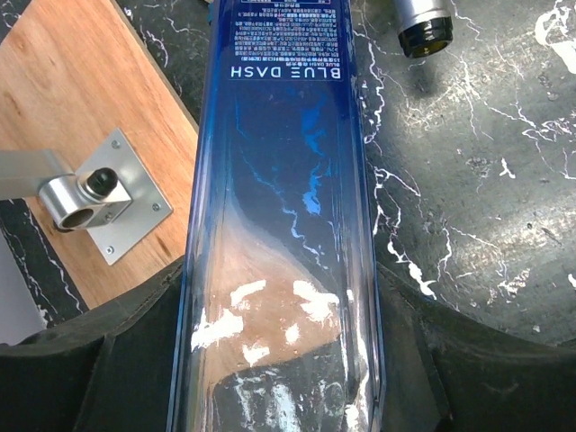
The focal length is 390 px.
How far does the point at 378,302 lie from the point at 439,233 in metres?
0.209

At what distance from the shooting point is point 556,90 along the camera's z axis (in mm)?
268

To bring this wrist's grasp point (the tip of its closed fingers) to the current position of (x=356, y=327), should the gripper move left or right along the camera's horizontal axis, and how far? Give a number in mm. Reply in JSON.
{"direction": "right", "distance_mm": 23}

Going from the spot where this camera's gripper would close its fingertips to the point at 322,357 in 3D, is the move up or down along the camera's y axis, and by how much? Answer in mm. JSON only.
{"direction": "down", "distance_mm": 20}

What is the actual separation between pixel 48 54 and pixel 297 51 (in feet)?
1.205

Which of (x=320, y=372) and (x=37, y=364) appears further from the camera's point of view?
(x=320, y=372)

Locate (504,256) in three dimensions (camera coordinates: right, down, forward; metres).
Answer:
(0.162, 0.030, 0.289)

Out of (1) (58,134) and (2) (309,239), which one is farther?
(1) (58,134)

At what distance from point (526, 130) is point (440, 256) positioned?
0.109 meters

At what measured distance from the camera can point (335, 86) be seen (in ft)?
0.469

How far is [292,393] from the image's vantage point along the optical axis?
10.4 centimetres

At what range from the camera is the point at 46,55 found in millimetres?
398

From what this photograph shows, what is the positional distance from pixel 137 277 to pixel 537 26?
0.396 m

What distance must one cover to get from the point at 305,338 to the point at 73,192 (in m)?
0.291

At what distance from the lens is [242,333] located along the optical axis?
0.109 meters

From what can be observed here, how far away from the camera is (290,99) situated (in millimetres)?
140

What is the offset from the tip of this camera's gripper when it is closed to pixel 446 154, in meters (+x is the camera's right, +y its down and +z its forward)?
(0.124, -0.066, 0.146)

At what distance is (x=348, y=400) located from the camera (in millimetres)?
103

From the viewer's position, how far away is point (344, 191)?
5.00 inches

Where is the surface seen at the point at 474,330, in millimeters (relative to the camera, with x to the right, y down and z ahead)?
(39, 24, 80)

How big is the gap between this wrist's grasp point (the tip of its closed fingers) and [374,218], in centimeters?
18.5

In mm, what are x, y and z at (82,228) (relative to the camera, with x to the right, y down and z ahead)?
(-188, 11, 354)

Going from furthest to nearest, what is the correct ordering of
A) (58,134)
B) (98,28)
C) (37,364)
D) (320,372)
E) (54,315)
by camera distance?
(54,315) → (58,134) → (98,28) → (320,372) → (37,364)

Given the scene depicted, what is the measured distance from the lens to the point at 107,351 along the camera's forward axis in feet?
0.233

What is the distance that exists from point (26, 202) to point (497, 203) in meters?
0.478

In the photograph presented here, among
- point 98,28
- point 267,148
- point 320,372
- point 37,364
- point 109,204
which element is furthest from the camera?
point 98,28

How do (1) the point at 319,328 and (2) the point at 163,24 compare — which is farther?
(2) the point at 163,24
